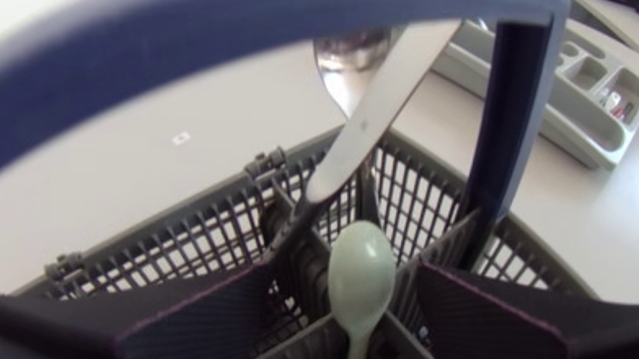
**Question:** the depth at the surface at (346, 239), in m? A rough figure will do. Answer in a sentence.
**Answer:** The surface at (346, 239) appears at a camera distance of 0.10 metres.

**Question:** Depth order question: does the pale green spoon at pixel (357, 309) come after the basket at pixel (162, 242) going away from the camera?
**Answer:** No

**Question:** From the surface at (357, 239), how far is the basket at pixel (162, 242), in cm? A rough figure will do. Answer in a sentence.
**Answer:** The real-world distance between the surface at (357, 239) and the basket at pixel (162, 242) is approximately 9 centimetres.

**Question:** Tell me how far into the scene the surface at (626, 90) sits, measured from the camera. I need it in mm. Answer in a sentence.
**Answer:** Seen from the camera, the surface at (626, 90) lies at a depth of 408 millimetres.

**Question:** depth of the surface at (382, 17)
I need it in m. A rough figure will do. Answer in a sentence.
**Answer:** The depth of the surface at (382, 17) is 0.04 metres.

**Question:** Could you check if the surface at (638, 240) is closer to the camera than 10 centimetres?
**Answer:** No

